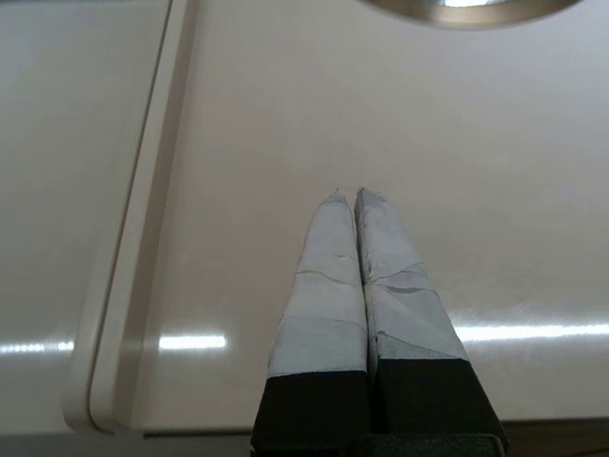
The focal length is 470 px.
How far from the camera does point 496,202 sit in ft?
1.101

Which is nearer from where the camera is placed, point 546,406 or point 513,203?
point 546,406

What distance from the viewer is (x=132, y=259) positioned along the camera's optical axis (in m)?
0.309

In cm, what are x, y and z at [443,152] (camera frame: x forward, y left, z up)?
(36.5, -10.8, 5.9)

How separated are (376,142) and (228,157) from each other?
0.397 ft

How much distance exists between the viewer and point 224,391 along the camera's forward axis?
0.284 meters

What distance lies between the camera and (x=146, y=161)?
35.3cm

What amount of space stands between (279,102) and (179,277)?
7.10 inches

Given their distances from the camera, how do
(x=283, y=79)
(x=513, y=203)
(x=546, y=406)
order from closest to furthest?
(x=546, y=406), (x=513, y=203), (x=283, y=79)

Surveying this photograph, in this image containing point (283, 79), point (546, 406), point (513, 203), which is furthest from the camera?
point (283, 79)

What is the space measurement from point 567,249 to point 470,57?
0.658ft

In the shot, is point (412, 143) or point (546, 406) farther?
point (412, 143)

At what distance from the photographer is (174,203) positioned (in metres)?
0.365

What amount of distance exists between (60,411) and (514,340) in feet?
0.918

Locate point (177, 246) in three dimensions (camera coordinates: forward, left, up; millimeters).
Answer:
(344, 93, -13)

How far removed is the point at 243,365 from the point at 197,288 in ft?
0.212

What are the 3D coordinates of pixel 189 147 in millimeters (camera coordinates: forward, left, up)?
(396, 97, 68)

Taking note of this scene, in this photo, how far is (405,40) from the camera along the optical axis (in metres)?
0.441

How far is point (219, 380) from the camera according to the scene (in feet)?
0.944

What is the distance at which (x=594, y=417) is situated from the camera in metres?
0.257

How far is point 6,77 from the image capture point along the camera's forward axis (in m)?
0.469

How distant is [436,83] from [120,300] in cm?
30.6
